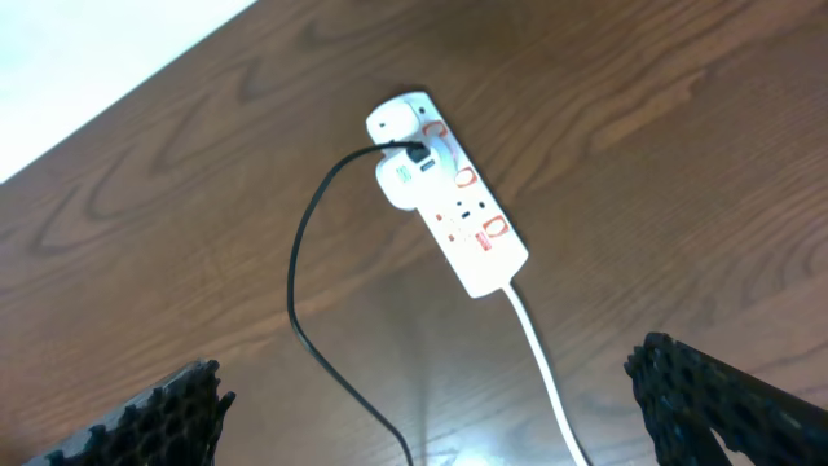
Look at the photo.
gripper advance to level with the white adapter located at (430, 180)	28.1 centimeters
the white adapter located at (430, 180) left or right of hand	right
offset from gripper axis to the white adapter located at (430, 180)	1.5 centimeters right and 4.1 centimeters down
